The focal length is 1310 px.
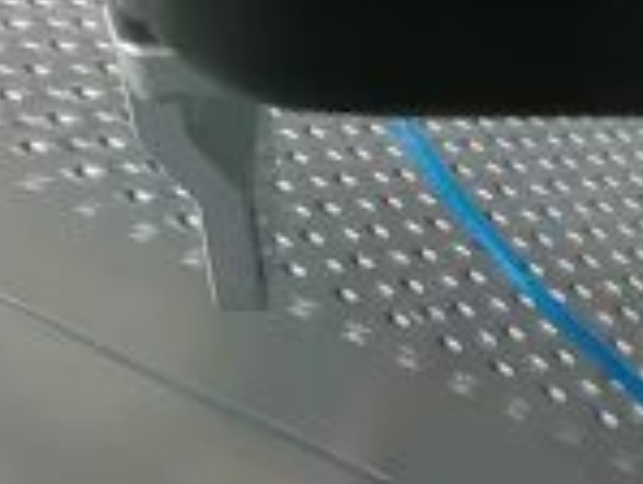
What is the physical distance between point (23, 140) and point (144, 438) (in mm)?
133

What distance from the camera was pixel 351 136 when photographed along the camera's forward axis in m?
0.53

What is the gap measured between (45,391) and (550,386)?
173mm

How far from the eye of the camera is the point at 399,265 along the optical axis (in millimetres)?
477

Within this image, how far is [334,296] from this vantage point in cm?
45.6

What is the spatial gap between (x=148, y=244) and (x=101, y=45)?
111 millimetres

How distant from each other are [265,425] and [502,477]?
0.08 m

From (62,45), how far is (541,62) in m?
0.44

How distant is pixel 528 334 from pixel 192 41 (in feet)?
1.28

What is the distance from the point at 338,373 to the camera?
0.43 metres

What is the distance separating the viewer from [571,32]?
0.09 m

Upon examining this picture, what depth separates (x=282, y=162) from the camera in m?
0.50

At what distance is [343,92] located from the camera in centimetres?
9.1

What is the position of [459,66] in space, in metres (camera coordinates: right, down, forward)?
(0.009, -0.012, 0.088)

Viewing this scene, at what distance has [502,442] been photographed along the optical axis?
0.43 metres

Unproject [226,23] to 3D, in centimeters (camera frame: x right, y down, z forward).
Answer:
(-0.6, -1.4, 8.7)

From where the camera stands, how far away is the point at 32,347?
39.8 cm

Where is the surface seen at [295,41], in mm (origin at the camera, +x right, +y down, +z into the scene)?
(-2, -13, 87)

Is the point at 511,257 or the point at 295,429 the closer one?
the point at 295,429
